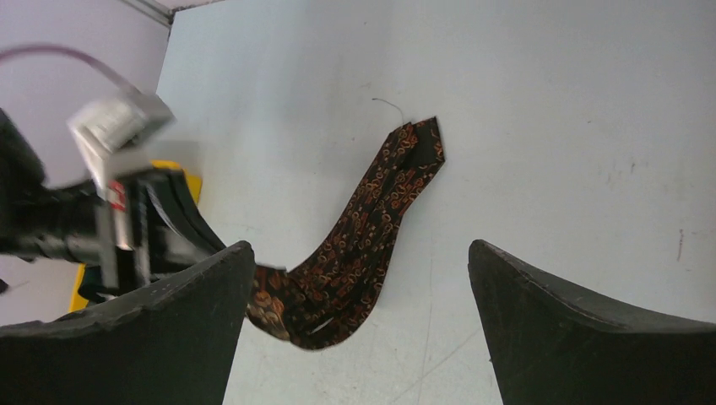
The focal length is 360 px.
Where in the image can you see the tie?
(372, 229)

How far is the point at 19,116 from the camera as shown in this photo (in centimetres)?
63.9

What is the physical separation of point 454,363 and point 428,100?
28.4 cm

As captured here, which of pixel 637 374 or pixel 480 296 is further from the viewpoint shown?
pixel 480 296

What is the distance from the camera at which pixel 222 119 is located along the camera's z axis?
2.017ft

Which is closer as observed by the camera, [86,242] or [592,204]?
[86,242]

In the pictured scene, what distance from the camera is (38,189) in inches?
10.56

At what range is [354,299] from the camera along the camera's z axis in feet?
1.328

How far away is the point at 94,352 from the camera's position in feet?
0.203

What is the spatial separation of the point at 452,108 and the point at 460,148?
4.8 centimetres

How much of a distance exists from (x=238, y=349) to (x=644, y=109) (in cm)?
54.7

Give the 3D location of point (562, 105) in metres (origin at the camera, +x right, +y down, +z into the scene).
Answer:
(0.192, -0.093, 0.343)

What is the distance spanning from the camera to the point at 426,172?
0.396 meters

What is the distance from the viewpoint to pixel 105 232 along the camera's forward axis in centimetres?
25.5

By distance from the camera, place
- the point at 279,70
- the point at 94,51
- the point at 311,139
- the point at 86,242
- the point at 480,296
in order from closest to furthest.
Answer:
1. the point at 480,296
2. the point at 86,242
3. the point at 311,139
4. the point at 279,70
5. the point at 94,51

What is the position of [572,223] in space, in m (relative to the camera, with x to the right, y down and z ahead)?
(0.189, 0.018, 0.324)

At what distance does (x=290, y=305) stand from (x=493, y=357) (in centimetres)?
19.6

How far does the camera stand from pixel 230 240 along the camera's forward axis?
557 mm
